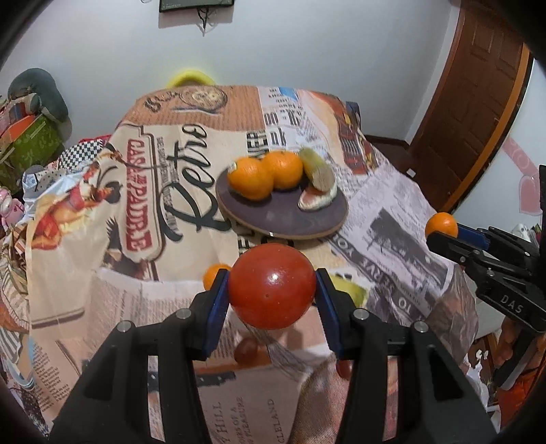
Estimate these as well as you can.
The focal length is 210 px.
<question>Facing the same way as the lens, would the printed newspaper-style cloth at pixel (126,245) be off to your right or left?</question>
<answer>left</answer>
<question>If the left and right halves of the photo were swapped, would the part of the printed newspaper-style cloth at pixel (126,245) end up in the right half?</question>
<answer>yes</answer>
